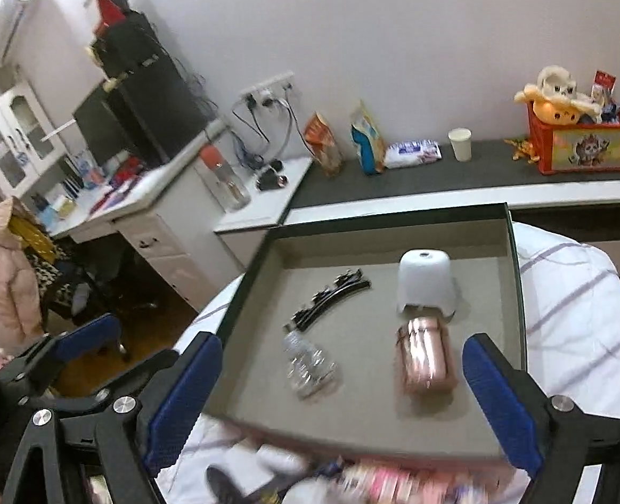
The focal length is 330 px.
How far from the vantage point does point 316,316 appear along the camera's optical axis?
34.6 centimetres

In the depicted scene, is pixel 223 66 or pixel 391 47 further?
pixel 223 66

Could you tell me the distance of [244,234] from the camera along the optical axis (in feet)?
3.81

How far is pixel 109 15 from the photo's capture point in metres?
0.77

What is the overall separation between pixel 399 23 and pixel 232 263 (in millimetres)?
1061

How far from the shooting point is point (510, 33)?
2.244ft

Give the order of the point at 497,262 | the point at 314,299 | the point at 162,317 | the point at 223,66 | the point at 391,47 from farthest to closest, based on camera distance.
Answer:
the point at 162,317 > the point at 223,66 > the point at 391,47 > the point at 314,299 > the point at 497,262

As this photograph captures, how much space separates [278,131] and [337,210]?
46.0cm

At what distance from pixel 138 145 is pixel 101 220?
1.113 ft

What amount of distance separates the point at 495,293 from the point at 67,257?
2.01m

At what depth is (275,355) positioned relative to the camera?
1.101 feet

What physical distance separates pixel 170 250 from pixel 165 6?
3.187 feet

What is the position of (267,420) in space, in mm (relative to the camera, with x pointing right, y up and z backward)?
(-44, -161, -284)

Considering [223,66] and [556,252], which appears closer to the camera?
[556,252]

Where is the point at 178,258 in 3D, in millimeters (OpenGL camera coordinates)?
(-481, -25, -1138)

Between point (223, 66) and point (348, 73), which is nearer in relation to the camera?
point (348, 73)

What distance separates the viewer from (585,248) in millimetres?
263

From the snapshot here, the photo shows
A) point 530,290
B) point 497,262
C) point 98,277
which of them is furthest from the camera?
point 98,277

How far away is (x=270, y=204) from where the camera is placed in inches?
45.20

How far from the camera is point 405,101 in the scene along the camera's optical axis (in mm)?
995

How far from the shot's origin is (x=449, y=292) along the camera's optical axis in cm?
27.7

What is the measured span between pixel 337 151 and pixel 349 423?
42.28 inches

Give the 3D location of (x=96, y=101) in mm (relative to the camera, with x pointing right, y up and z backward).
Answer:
(-1036, 702, -1204)
